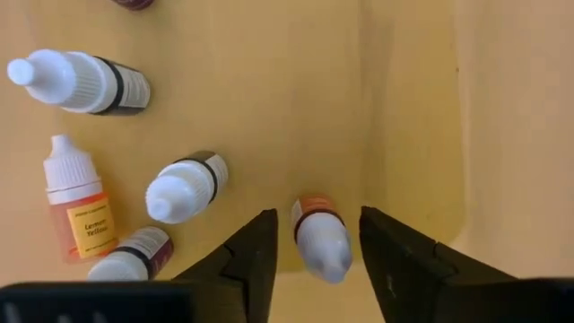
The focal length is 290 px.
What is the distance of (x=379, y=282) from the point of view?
0.09 metres

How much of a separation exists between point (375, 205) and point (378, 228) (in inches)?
1.68

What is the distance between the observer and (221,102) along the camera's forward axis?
11.9 cm

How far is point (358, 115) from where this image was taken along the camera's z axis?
0.396ft

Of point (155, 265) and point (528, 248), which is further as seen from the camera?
point (528, 248)

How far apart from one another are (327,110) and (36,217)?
138 mm

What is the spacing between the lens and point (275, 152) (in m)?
0.12

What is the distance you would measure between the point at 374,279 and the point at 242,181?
2.55 inches

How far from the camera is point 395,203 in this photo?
0.421 ft

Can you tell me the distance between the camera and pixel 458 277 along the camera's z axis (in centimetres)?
5.8

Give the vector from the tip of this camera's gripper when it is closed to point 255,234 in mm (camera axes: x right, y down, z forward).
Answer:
(-20, 1, -28)

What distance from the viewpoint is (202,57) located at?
4.53 inches

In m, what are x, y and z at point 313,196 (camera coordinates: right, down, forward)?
(0.010, 0.014, 0.124)

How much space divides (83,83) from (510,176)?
0.17m

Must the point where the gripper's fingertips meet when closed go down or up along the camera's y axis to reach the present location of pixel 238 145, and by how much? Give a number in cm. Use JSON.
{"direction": "up", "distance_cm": 2.7}

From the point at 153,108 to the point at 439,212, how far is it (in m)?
0.13

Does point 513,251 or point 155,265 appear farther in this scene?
point 513,251

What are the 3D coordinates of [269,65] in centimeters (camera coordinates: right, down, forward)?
(-0.8, -4.0, 11.6)

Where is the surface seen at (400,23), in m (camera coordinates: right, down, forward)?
(0.044, -0.056, 0.114)

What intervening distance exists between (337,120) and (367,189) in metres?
0.03

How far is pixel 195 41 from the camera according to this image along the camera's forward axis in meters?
0.11

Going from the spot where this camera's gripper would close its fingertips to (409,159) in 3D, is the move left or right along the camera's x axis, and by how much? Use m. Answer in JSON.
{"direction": "right", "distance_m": 0.042}

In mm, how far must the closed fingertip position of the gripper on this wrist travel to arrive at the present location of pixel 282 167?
26

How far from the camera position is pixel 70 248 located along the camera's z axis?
0.11 m

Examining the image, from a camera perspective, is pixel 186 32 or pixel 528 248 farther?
pixel 528 248
